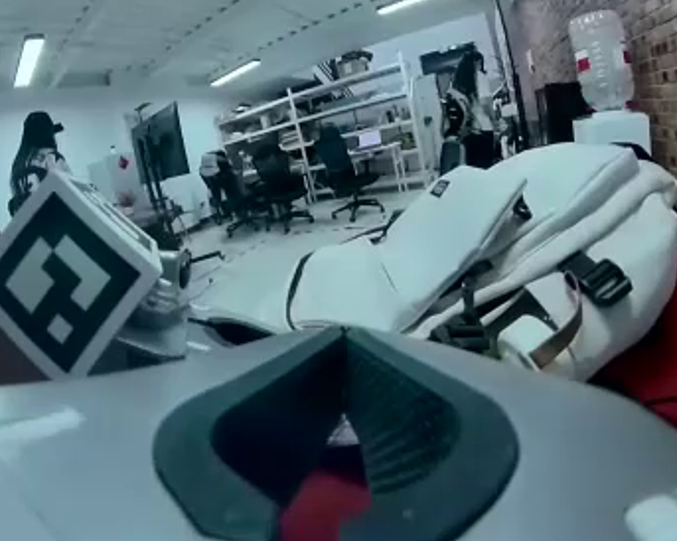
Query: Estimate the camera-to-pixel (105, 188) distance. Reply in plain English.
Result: From the lens, pixel (105, 188) is about 3.2 m away.
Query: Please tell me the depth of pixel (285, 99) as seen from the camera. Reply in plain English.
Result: Pixel (285, 99) sits 4.1 m from the camera.
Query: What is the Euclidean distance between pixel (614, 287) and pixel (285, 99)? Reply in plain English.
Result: The segment joining pixel (614, 287) and pixel (285, 99) has a length of 4.9 m.
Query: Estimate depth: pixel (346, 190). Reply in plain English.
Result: Pixel (346, 190) has a depth from the camera of 3.4 m.
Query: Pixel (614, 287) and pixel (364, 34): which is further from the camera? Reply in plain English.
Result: When pixel (614, 287) and pixel (364, 34) are compared by camera distance, the farther is pixel (364, 34).
